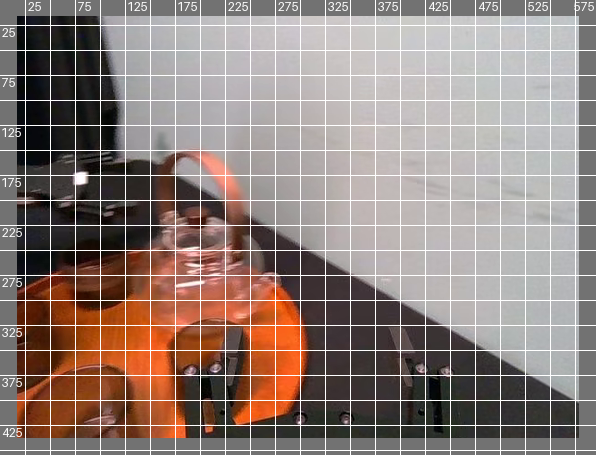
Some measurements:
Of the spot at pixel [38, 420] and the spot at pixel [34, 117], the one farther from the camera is the spot at pixel [34, 117].
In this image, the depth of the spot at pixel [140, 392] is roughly 319 millimetres.
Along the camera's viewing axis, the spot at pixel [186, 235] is 385 millimetres out.
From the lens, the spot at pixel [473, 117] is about 347 millimetres away.
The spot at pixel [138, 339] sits 375 millimetres from the camera.
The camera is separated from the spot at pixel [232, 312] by 372 millimetres.
